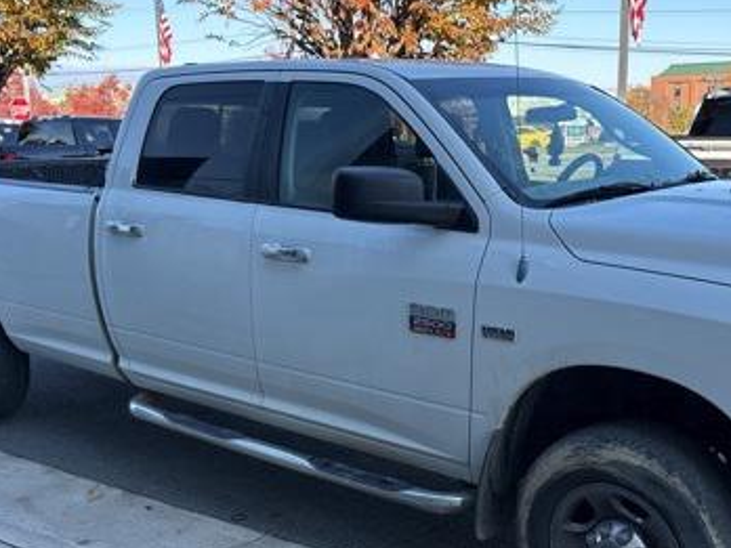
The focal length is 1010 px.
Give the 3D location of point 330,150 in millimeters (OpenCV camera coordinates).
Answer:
(-133, -485, 4058)

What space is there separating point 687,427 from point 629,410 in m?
0.22

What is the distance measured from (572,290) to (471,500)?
2.94 ft

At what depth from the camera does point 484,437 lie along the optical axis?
343 cm

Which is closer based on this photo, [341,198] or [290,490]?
[341,198]

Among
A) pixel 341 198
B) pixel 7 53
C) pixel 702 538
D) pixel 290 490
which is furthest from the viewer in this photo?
pixel 7 53

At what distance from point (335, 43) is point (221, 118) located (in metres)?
8.31

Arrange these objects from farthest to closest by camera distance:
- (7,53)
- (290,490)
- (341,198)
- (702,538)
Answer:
(7,53) > (290,490) > (341,198) > (702,538)

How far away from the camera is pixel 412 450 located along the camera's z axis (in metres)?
3.71

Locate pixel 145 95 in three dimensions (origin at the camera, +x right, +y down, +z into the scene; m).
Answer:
(-1.01, -0.82, 4.85)

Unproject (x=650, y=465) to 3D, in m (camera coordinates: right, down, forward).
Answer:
(0.86, 0.57, 2.96)

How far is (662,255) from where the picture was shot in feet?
9.86

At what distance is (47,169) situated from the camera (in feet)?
21.8

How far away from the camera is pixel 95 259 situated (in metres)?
4.86

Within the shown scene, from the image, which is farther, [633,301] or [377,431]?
[377,431]

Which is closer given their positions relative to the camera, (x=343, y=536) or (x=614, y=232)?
(x=614, y=232)

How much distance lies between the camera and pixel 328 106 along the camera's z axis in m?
4.11

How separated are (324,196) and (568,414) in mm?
1285

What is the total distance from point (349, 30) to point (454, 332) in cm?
952

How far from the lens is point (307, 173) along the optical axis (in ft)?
13.4

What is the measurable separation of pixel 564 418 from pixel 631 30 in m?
11.2

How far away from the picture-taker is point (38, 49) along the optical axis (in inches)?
729

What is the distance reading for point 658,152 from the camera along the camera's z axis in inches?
166
